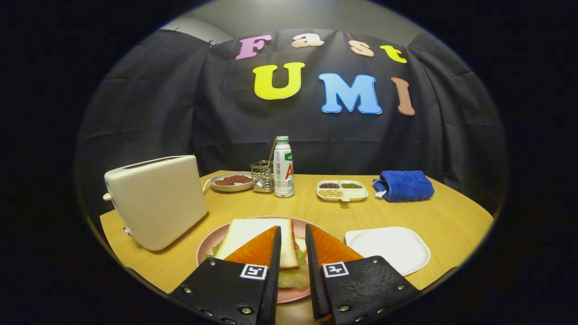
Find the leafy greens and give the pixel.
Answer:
(291,277)

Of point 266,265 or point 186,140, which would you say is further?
point 186,140

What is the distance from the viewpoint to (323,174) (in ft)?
2.564

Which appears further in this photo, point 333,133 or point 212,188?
point 333,133

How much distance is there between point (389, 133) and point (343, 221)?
0.687 m

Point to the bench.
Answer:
(452, 216)

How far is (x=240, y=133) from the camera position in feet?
2.571

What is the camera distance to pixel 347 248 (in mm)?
89

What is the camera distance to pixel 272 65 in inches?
27.65

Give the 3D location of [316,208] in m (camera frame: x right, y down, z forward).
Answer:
(0.065, 0.138, 0.379)

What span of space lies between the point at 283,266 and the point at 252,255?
0.241 feet

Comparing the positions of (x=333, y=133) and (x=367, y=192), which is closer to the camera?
(x=367, y=192)

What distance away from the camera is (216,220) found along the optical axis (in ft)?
0.976

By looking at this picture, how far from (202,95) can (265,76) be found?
0.460 metres

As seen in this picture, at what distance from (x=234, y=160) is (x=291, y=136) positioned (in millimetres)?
375

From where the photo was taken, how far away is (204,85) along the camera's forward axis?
73.1 cm

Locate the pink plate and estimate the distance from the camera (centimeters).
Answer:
(205, 248), 15.8 centimeters

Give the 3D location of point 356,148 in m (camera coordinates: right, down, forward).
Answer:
(0.343, -0.102, 0.732)

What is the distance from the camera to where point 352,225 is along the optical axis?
0.282 m

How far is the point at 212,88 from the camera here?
0.738 meters
